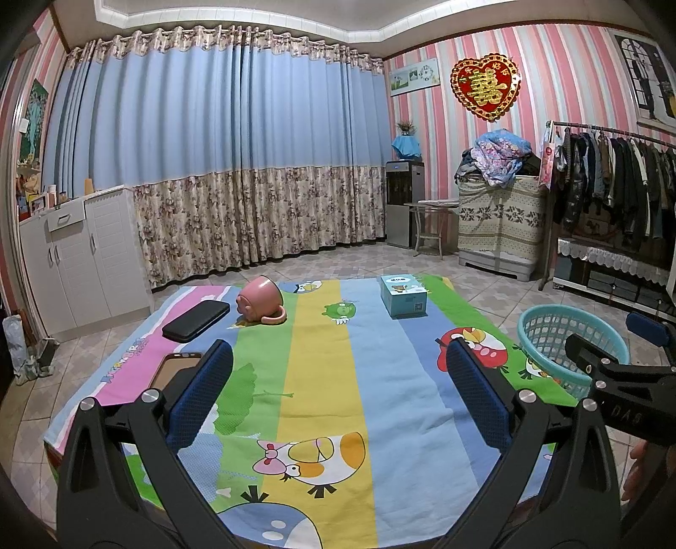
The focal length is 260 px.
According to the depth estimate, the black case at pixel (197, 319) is 1.5 feet from the camera.
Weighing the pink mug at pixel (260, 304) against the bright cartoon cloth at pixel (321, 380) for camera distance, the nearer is the bright cartoon cloth.
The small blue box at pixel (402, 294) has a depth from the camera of 1.5 feet.
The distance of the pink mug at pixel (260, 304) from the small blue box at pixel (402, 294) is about 0.9 feet.
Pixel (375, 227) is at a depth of 10.6 feet.
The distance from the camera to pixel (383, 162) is 10.2 feet.
